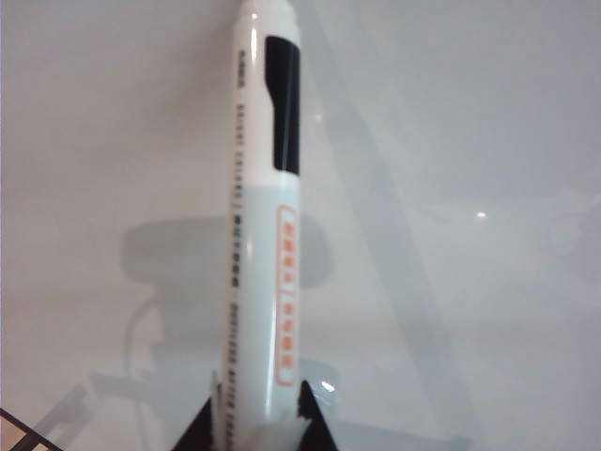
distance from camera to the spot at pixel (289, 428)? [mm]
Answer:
82mm
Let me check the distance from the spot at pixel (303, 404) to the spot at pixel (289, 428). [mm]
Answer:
8mm
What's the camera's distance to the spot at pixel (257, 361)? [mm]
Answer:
85mm
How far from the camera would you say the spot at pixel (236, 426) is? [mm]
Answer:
80mm
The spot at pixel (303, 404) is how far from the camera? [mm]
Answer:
89mm
